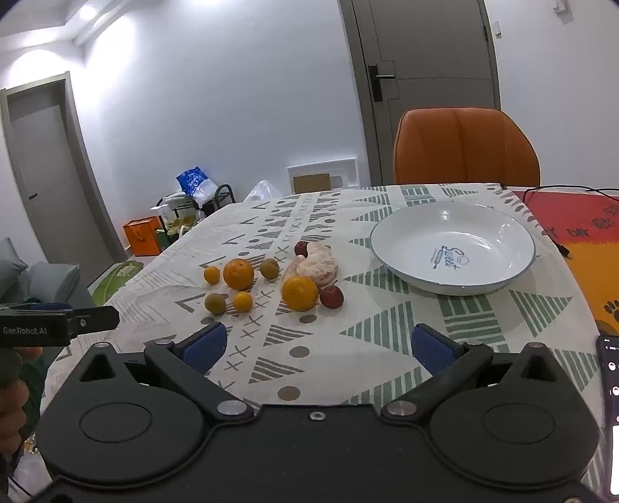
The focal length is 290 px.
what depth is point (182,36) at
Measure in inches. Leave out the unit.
58.0

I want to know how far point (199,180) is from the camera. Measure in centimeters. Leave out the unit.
196.3

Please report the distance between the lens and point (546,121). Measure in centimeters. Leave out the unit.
89.6

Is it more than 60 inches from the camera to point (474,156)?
no

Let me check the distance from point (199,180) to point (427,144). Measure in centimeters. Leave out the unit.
171.2

